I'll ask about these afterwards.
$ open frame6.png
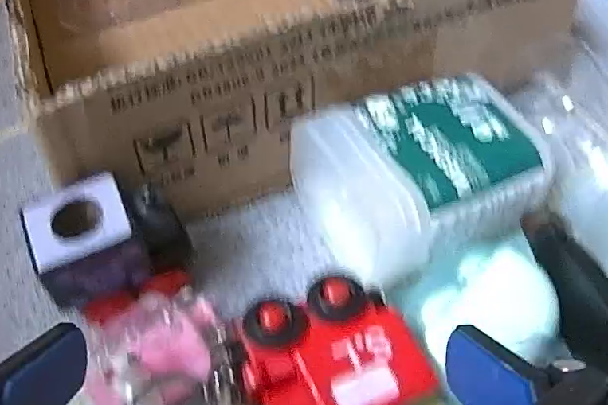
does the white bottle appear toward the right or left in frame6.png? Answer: right
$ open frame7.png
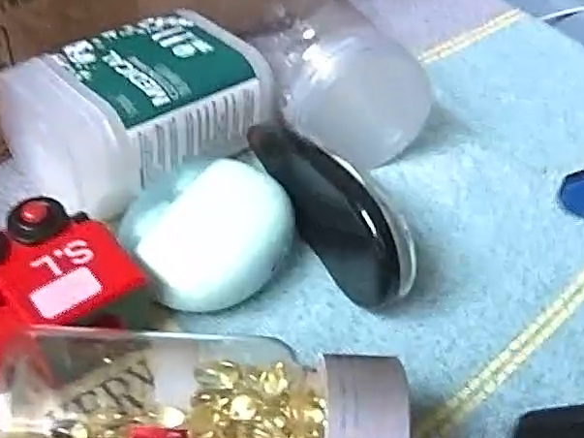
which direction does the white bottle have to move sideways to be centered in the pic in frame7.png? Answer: right
